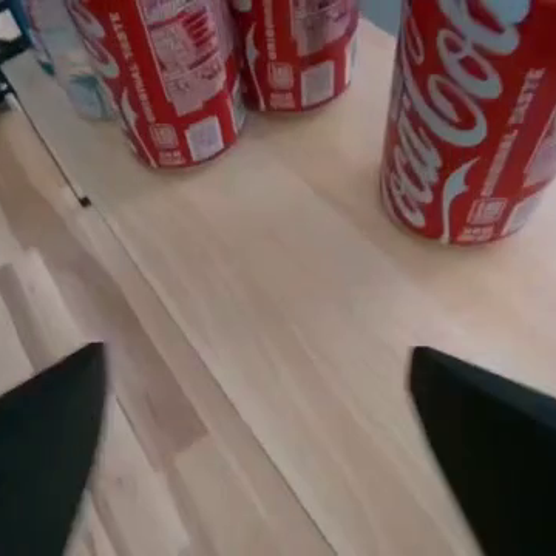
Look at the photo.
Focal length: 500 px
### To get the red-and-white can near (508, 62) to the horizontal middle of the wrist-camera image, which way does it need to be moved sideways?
Left

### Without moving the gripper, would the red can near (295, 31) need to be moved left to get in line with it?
Yep

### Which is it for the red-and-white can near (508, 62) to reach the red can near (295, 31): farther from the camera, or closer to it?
Farther

